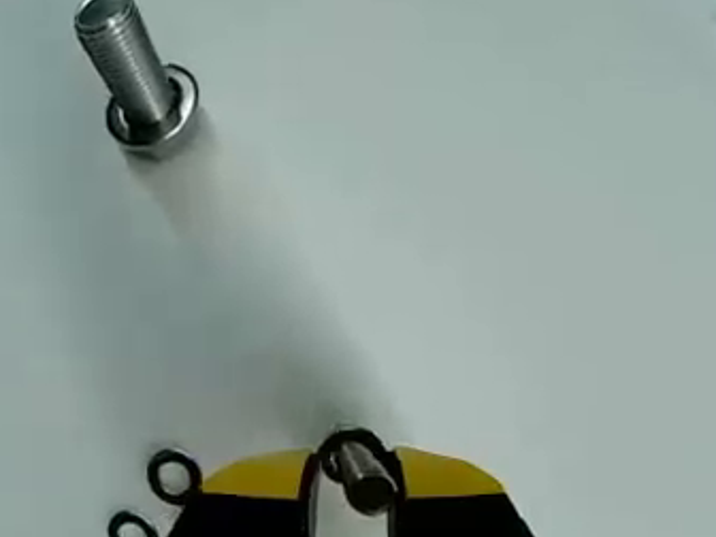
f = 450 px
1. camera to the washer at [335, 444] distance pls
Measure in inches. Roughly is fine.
5 inches
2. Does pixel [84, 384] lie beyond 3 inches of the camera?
Yes
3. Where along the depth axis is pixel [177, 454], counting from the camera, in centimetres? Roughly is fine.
13 centimetres
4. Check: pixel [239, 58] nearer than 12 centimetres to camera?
No
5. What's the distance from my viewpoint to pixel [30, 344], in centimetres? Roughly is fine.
13 centimetres
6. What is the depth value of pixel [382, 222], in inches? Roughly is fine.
6 inches
